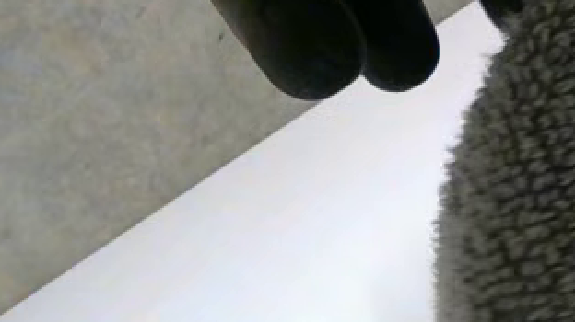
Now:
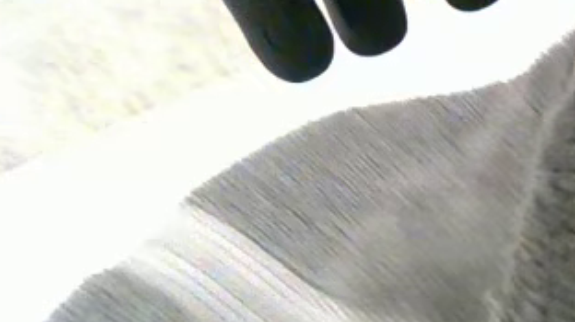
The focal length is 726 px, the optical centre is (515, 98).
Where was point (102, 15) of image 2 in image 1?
[110, 103]
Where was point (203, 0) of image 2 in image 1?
[216, 67]
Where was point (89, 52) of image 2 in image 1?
[102, 144]
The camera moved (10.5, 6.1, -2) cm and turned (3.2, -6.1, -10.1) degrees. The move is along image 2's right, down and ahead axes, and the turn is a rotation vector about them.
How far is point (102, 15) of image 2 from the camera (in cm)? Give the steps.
Same point in image 1: (110, 103)
Lens distortion: small
Without the rotation = (110, 103) rotated by (-3.2, 6.1, 10.1) degrees = (207, 81)
Parallax in x = 207 - 102 = 105 px
Pixels from centre = 207 - 515 = -308 px
Depth = (focal length * move right - pixels from centre * move ahead) / parallax = (726 * 10.5 - (-308) * (-2)) / 105 = (7623 - 616) / 105 = 7007 / 105 = 66.7 cm
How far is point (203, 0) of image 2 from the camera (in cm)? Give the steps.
Same point in image 1: (216, 67)
Lens distortion: small
Without the rotation = (216, 67) rotated by (-3.2, 6.1, 10.1) degrees = (309, 64)
Parallax in x = 309 - 203 = 106 px
Pixels from centre = 309 - 515 = -206 px
Depth = (focal length * move right - pixels from centre * move ahead) / parallax = (726 * 10.5 - (-206) * (-2)) / 106 = (7623 - 412) / 106 = 7211 / 106 = 68.0 cm
